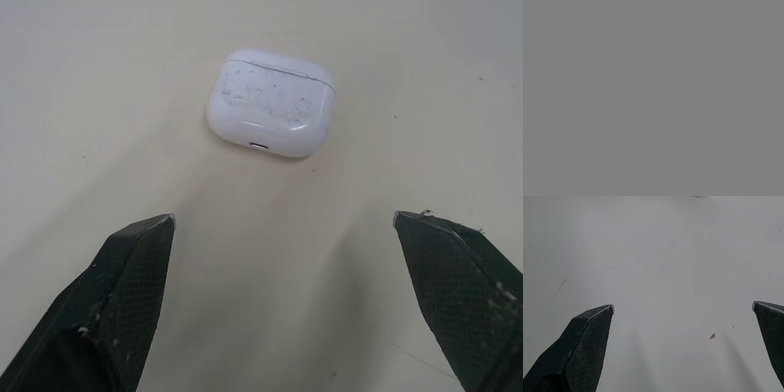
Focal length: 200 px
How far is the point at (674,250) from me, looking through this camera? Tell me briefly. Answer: Relative to the camera, the point at (674,250) sits at a depth of 23.3cm.
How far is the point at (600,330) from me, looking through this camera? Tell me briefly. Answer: Relative to the camera, the point at (600,330) sits at a depth of 8.7cm.
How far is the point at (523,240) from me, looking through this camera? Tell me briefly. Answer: Relative to the camera, the point at (523,240) sits at a depth of 23.8cm.
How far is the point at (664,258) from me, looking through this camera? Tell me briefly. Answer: Relative to the camera, the point at (664,258) sits at a depth of 22.6cm.
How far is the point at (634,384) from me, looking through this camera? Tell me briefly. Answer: Relative to the camera, the point at (634,384) sits at a depth of 15.5cm.
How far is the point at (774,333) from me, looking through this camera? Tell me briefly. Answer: Relative to the camera, the point at (774,333) sits at a depth of 8.1cm.
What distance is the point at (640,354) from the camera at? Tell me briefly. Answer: In camera coordinates, the point at (640,354) has a depth of 16.8cm.
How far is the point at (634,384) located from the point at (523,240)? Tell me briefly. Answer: Measured point to point, the point at (634,384) and the point at (523,240) are 20.3cm apart.
